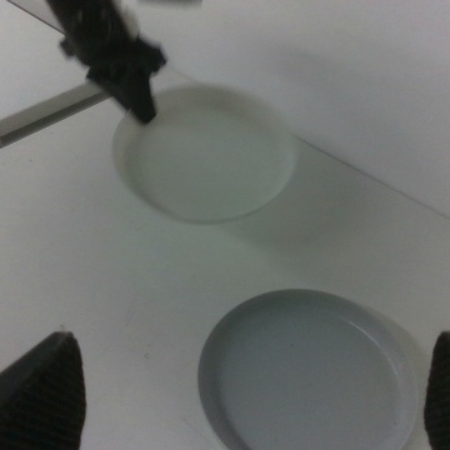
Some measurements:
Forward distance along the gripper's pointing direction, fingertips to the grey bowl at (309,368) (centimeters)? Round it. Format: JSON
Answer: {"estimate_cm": 33}
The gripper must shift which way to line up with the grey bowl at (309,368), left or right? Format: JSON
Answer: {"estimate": "right"}
